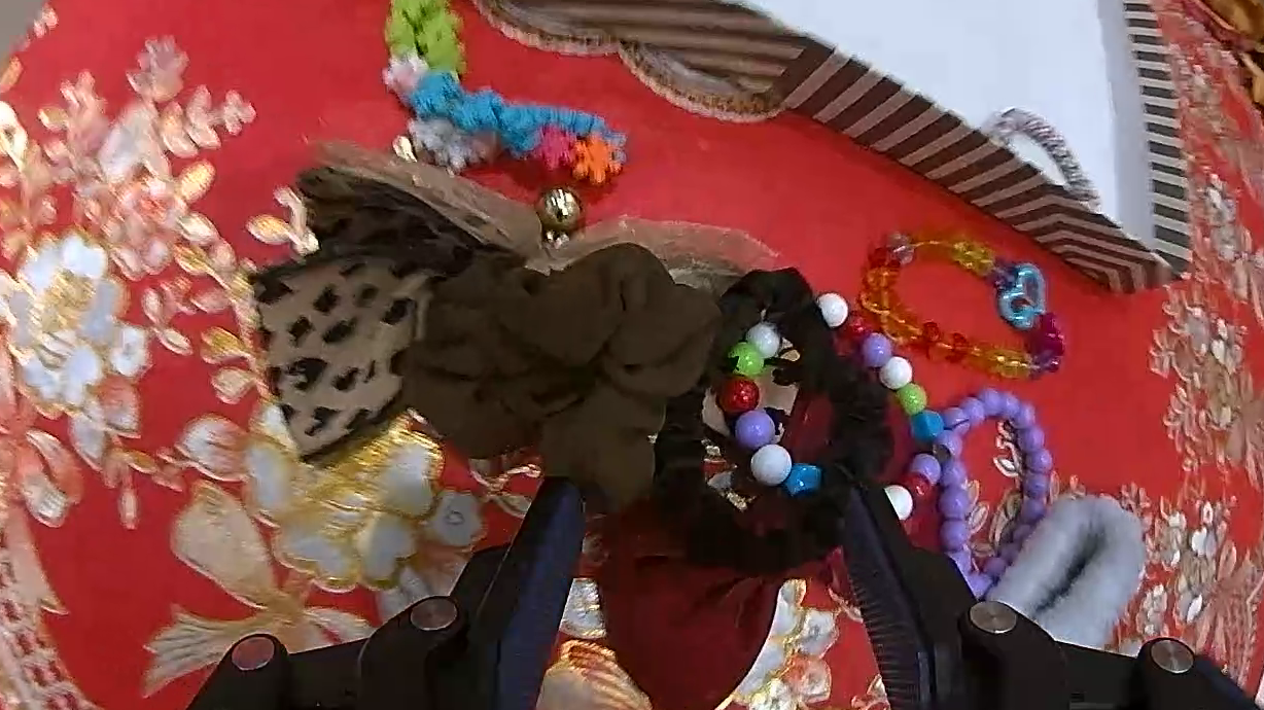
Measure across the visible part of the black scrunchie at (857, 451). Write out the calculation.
Real span ≈ 6.3 cm
Edge pixels: (712, 564), (830, 329)
Span in pixels = √((830 - 712)² + (564 - 329)²) = 263 px
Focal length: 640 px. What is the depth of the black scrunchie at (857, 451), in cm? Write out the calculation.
Depth = focal length · real span / span in pixels = 640 · 6.3 / 263 = 15.3 cm
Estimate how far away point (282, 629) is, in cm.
12.0
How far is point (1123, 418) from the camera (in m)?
0.229
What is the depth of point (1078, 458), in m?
0.215
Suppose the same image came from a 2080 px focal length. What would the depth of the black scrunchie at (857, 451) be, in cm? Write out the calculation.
Depth = focal length · real span / span in pixels = 2080 · 6.3 / 263 = 49.8 cm
